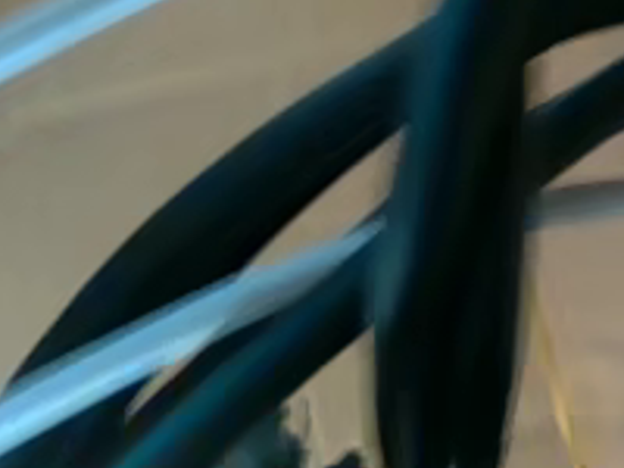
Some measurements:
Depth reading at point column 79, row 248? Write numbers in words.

Thirty-seven inches

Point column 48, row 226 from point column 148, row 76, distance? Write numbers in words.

Six inches

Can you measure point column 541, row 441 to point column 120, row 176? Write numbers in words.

Seventeen inches

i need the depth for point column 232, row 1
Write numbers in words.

Thirty-seven inches

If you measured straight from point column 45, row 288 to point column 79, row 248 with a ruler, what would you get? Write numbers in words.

Two inches

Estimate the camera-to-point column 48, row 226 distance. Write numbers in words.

Thirty-seven inches

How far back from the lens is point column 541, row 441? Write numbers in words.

Thirty-six inches

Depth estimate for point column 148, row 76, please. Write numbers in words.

Thirty-seven inches

